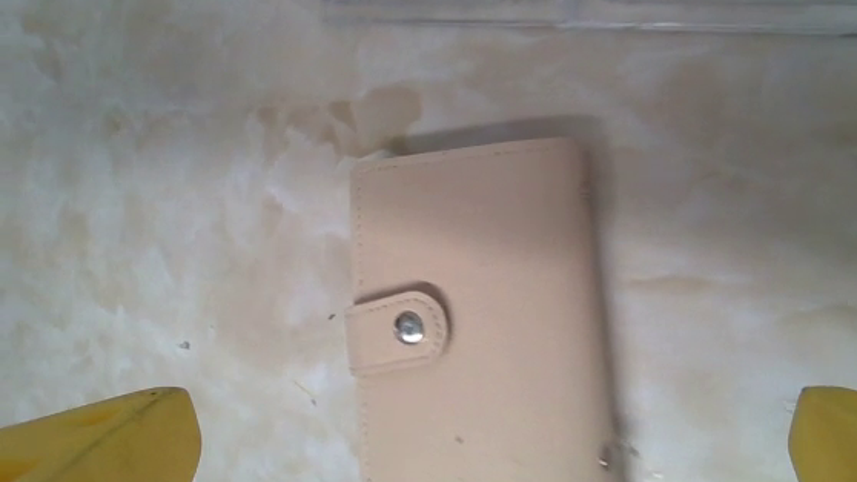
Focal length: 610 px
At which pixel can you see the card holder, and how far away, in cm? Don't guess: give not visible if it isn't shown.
(476,329), 17.2 cm
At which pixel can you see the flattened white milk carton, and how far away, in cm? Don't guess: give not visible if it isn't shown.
not visible
